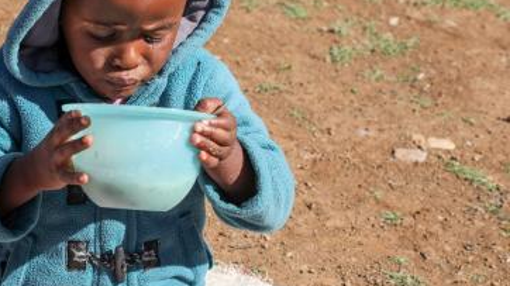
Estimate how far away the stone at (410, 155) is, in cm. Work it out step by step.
Edge pixels: (393, 154), (427, 155)
True size ≈ 13.3 cm
Size in the image = √((427 - 393)² + (155 - 154)²) = 34 px
Focal length ≈ 1040 px
Distance from the camera = focal length · true size / size in the image = 1040 · 13.3 / 34 = 406.8 cm
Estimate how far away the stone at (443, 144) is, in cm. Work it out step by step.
Edge pixels: (426, 142), (455, 145)
True size ≈ 11.7 cm
Size in the image = √((455 - 426)² + (145 - 142)²) = 29 px
Distance from the camera = focal length · true size / size in the image = 1040 · 11.7 / 29 = 419.6 cm
